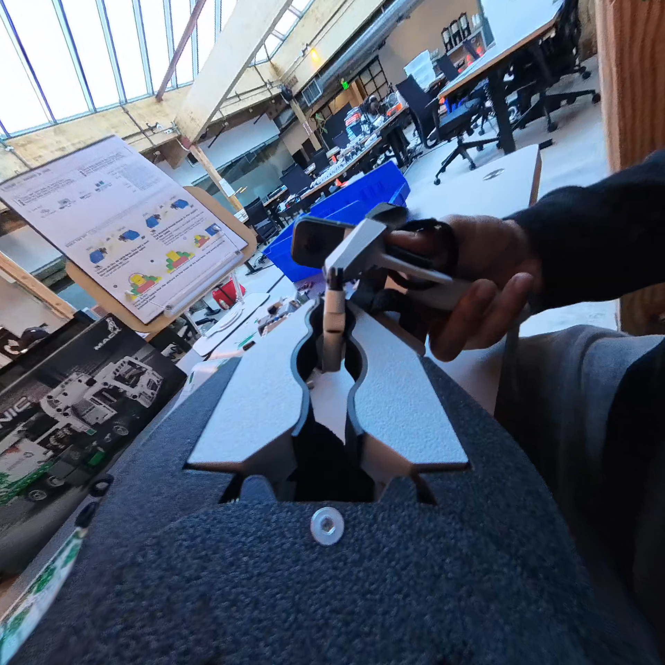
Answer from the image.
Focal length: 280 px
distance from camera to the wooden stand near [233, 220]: 26.7 inches
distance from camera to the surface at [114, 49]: 191.1 inches
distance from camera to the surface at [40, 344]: 43.0 inches
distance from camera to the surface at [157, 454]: 2.6 inches
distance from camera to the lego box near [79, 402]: 18.4 inches
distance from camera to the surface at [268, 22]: 174.5 inches
